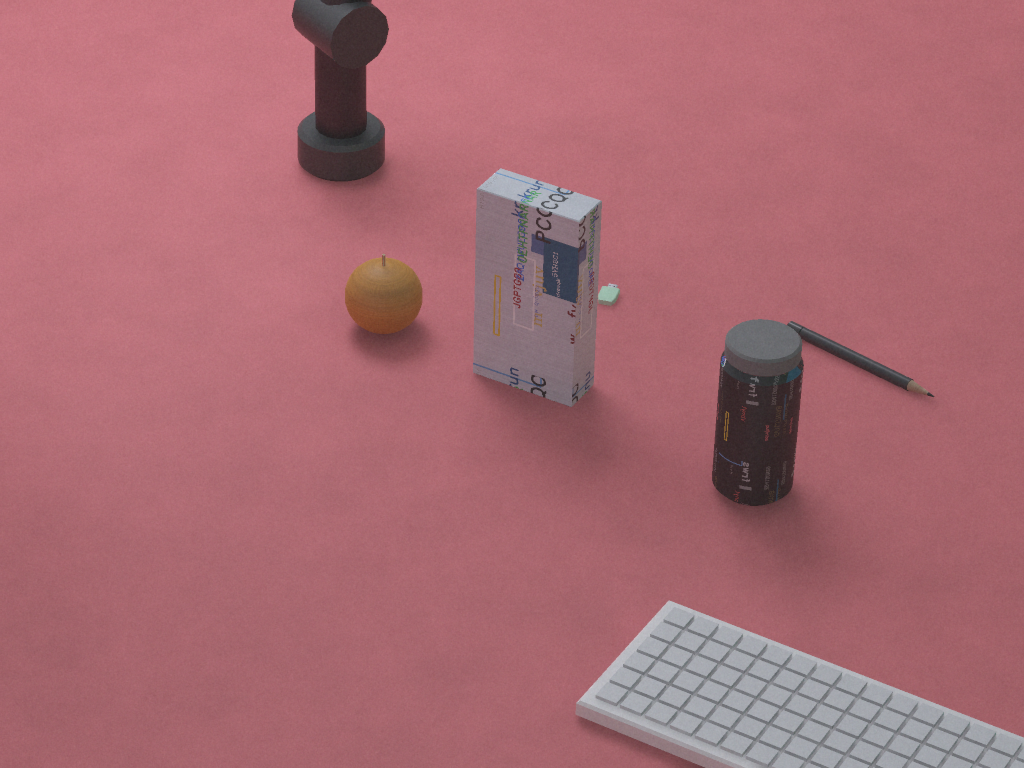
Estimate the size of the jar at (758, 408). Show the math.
Actual size ≈ 14.0 cm
Opposite edges: (751, 505), (765, 319)
Apparent size = √((765 - 751)² + (505 - 319)²) = 187 px
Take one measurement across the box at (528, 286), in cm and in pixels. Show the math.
Actual size ≈ 9.5 cm
Opposite edges: (475, 284), (597, 290)
Apparent size = √((597 - 475)² + (290 - 284)²) = 122 px
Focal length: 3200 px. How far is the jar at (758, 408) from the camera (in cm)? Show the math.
Distance from the camera = focal length × actual size / apparent size = 3200 × 14.0 / 187 = 239.6 cm
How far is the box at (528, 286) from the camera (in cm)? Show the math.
Distance from the camera = focal length × actual size / apparent size = 3200 × 9.5 / 122 = 249.2 cm
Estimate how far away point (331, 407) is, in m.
2.443
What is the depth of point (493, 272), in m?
2.421
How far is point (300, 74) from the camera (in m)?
2.860
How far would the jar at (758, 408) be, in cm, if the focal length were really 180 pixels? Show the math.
Distance from the camera = focal length × actual size / apparent size = 180 × 14.0 / 187 = 13.5 cm
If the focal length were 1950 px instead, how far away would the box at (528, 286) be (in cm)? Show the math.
Distance from the camera = focal length × actual size / apparent size = 1950 × 9.5 / 122 = 151.8 cm
